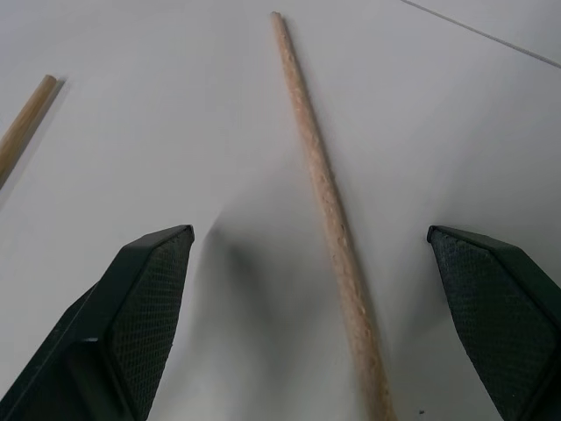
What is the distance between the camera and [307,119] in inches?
4.63

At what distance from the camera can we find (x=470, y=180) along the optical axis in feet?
0.340

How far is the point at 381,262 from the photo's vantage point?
97mm

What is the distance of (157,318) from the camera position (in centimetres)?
7.3

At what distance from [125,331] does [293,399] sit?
4.7 centimetres

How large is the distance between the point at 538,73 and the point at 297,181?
3.71 inches

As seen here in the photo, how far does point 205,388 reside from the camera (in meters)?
0.090

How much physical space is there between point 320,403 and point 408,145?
0.080m

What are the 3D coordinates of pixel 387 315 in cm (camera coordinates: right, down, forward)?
(2.8, 2.7, 9.1)

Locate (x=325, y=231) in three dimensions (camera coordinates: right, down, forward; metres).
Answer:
(0.013, 0.005, 0.102)

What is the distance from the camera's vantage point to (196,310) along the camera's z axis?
9.9 cm

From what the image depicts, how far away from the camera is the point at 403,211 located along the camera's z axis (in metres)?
0.103

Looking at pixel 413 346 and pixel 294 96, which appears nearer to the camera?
pixel 413 346

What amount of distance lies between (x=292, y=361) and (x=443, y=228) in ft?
0.174

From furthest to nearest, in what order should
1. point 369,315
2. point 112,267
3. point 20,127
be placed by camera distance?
1. point 20,127
2. point 369,315
3. point 112,267

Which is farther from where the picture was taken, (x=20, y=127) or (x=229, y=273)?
(x=20, y=127)

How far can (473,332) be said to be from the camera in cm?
7.7
